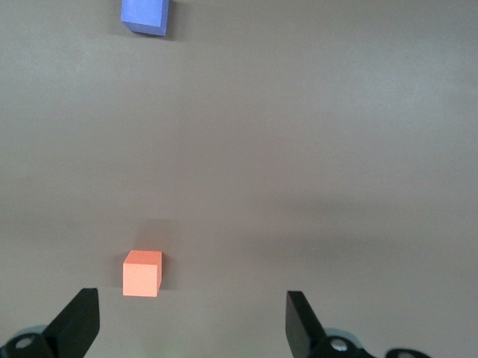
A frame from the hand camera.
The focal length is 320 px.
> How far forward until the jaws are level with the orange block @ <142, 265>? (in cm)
about 38.4 centimetres
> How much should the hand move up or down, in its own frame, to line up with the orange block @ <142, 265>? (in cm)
13.5 centimetres down
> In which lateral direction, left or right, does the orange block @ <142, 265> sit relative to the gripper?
left
